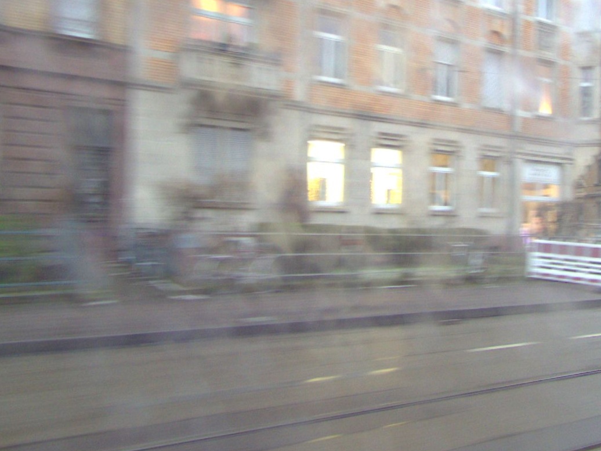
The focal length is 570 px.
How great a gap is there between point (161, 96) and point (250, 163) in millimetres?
3214

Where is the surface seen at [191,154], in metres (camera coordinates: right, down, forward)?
(-3.18, -2.02, 17.07)

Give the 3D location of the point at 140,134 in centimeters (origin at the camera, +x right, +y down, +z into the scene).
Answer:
(-441, -242, 1620)

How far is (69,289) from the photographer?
32.4 ft

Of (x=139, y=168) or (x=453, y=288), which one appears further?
(x=139, y=168)

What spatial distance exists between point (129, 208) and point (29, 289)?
6539 mm

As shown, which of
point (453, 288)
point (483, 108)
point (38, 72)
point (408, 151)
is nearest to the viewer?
point (453, 288)

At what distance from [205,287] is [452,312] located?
15.2ft

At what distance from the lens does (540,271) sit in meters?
14.4

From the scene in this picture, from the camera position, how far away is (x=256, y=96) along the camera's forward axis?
16.9 m

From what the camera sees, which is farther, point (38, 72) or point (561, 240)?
point (38, 72)

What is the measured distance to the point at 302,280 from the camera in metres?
11.8

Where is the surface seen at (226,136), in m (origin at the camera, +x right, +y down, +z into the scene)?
(-2.22, -2.61, 17.50)

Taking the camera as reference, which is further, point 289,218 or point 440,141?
point 440,141

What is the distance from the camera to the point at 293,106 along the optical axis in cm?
1824

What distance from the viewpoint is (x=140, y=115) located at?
16171 millimetres

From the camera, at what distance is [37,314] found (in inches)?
341

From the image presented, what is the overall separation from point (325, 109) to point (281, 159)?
2325mm

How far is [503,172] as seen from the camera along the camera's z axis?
74.1 feet

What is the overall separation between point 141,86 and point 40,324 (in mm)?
9509

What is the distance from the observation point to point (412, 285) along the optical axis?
12744mm

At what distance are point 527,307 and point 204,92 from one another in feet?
35.0

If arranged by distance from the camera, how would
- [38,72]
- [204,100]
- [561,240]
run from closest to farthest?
1. [561,240]
2. [38,72]
3. [204,100]
